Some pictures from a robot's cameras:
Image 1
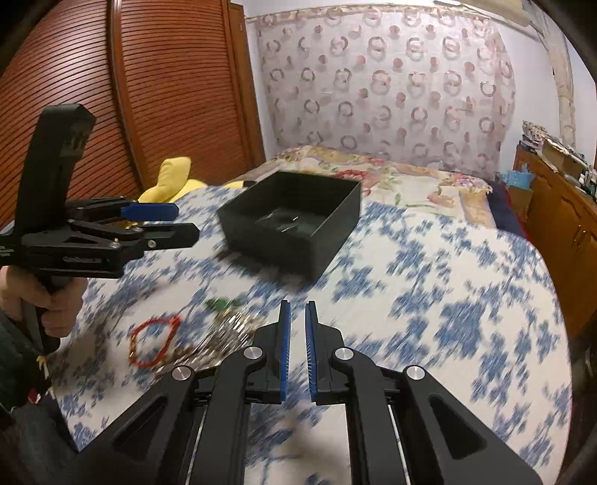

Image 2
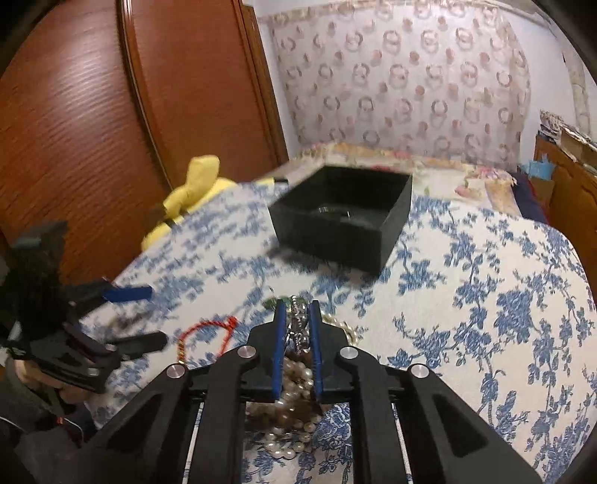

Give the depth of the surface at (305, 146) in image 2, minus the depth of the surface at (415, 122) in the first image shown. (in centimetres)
69.2
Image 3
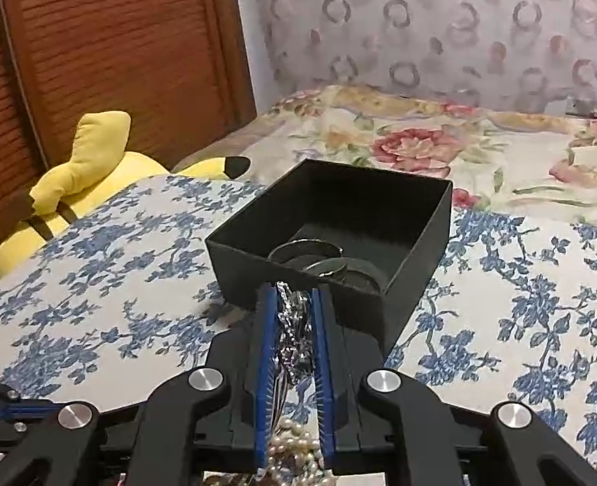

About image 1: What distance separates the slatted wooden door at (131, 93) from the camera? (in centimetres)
54.8
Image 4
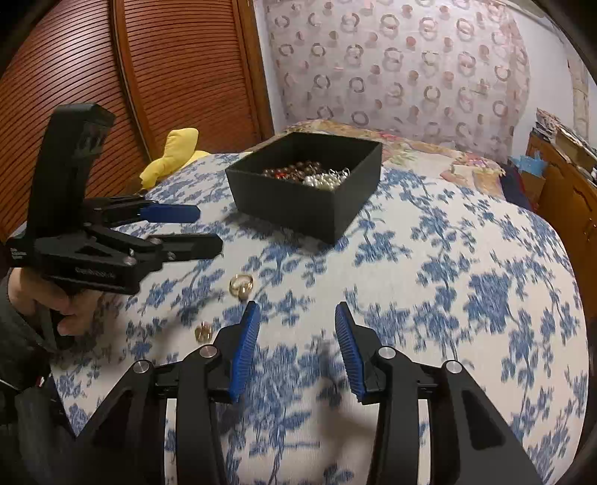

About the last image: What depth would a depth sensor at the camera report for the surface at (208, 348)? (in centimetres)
7.4
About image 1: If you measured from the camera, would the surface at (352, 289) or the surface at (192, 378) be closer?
surface at (192, 378)
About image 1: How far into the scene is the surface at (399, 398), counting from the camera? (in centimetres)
6.2
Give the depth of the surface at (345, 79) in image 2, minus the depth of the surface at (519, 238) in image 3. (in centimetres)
125.5
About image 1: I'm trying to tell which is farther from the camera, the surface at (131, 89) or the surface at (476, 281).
surface at (131, 89)
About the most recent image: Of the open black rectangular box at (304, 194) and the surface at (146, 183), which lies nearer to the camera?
open black rectangular box at (304, 194)
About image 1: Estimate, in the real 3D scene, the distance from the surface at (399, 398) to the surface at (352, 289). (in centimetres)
15.2
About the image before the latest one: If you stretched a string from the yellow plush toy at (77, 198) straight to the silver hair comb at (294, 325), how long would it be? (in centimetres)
68.6
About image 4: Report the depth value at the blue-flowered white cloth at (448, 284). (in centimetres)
15.7
